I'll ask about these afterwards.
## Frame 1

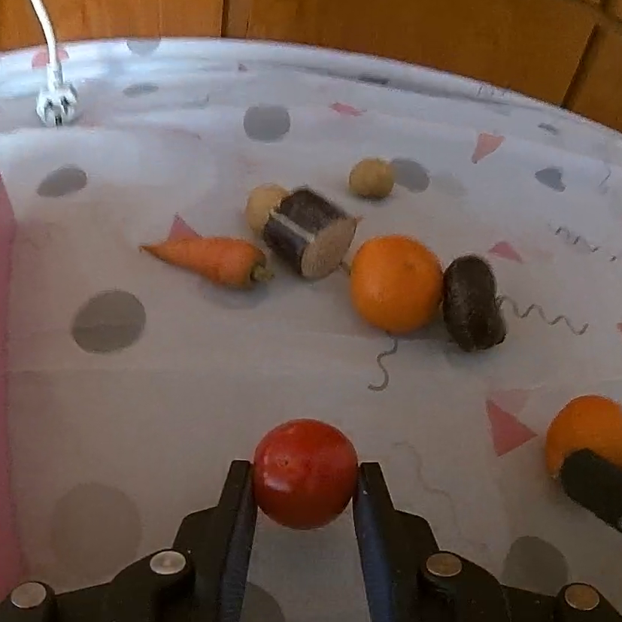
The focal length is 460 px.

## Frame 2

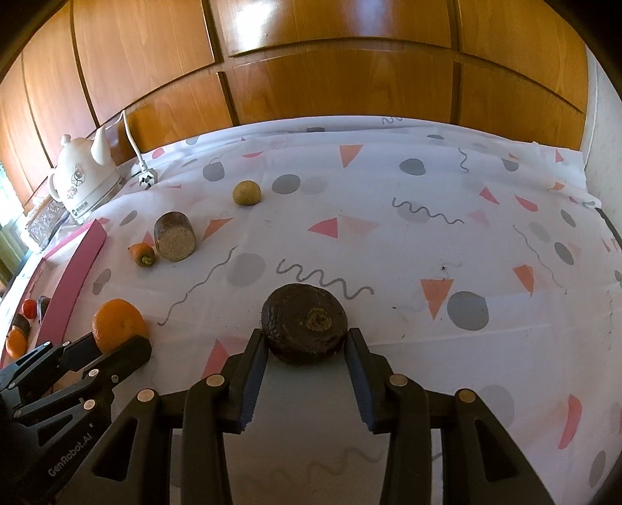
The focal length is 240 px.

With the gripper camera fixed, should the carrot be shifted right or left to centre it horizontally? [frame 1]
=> right
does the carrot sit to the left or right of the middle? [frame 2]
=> left
